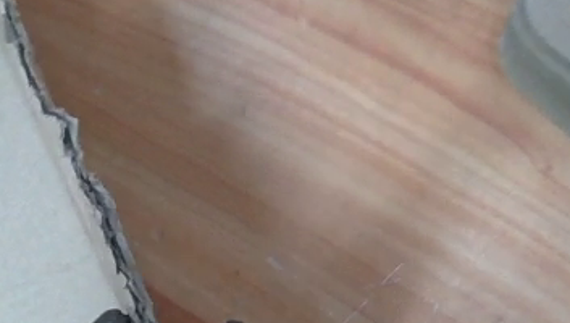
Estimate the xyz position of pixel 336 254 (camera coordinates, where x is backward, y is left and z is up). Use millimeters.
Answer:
(-178, -13, -24)

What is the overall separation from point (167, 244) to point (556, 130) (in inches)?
3.90

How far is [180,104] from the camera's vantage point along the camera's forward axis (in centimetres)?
18.0

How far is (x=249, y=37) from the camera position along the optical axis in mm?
177

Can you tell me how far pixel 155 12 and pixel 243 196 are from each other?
0.170ft

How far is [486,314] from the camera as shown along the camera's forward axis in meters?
0.174

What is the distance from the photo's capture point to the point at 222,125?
17.9 cm

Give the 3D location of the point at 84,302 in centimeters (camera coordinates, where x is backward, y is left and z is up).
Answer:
(-18.7, 5.6, -4.0)

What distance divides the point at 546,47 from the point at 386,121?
0.135 ft

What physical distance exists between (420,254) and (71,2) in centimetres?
11.0

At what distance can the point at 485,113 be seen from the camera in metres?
0.171

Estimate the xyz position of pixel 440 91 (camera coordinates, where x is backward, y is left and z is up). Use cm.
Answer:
(-17.2, -3.6, 1.6)

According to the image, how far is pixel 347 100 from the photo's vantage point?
6.89 inches

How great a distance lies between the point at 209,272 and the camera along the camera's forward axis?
183 millimetres

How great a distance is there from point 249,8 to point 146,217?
0.060 meters

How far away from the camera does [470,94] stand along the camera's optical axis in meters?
0.171

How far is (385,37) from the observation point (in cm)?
17.3
